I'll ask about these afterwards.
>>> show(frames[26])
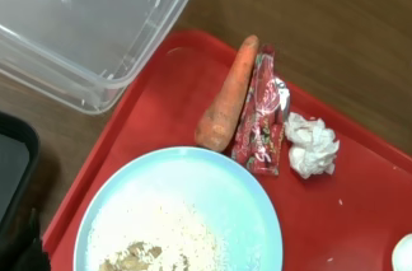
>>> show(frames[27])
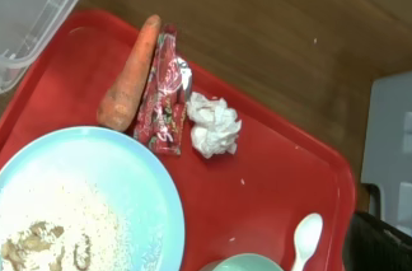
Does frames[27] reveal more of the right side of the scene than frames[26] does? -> Yes
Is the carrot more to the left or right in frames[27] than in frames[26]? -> Left
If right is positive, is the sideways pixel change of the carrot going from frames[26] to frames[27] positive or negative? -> Negative
